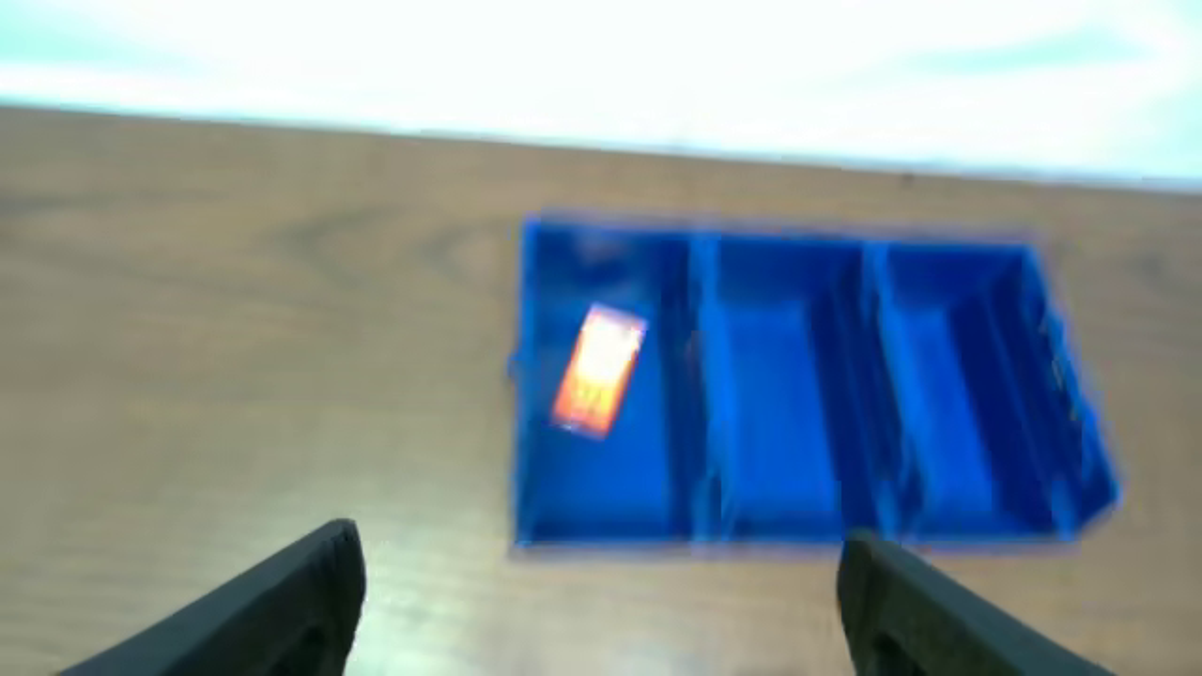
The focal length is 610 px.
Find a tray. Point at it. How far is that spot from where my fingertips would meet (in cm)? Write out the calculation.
Where the fingertips would meet: pixel (589, 564), depth: about 9.6 cm
Tray: pixel (808, 522), depth: about 34.5 cm
Ahead = object depth - fingertip depth = 34.5 - 9.6 = 24.9 cm
Right of the fingertips: about 12.5 cm
Down from the fingertips: about 6.9 cm
Distance = sqrt(ahead^2 + right^2 + down^2) = sqrt(24.9^2 + 12.5^2 + 6.9^2) = 28.7 cm
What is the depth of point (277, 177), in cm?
40.9
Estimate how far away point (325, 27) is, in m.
0.365
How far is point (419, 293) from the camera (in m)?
0.386
